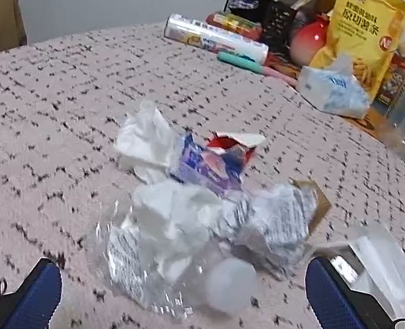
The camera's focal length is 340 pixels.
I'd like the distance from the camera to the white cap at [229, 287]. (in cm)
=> 17.4 centimetres.
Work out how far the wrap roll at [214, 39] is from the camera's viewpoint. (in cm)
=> I'd estimate 60.5 centimetres.
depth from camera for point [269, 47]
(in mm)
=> Maybe 849 millimetres.
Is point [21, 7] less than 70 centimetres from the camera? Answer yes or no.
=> No.
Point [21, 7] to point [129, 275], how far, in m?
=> roughly 1.855 metres
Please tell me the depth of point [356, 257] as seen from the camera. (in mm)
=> The camera is 241 millimetres from point [356, 257].
